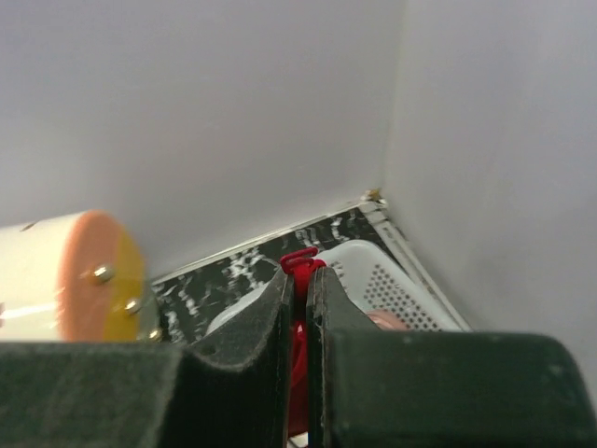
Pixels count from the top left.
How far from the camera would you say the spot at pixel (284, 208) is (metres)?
0.733 metres.
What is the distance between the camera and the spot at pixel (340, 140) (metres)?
0.675 metres.
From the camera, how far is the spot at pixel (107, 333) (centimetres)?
45.5 centimetres.
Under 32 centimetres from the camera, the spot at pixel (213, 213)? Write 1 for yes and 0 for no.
0
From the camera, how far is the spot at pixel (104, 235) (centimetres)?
49.8 centimetres.
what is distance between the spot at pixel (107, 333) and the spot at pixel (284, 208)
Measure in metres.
0.365 metres.
